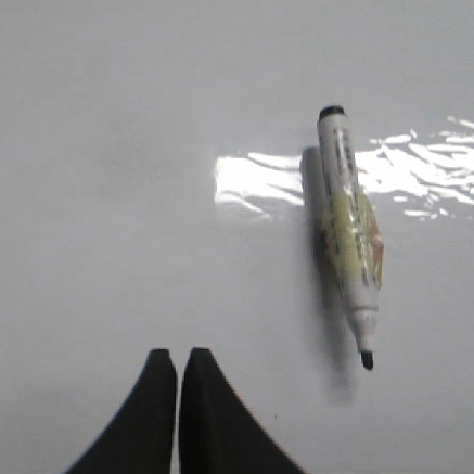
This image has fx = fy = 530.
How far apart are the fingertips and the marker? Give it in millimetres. 162 millimetres
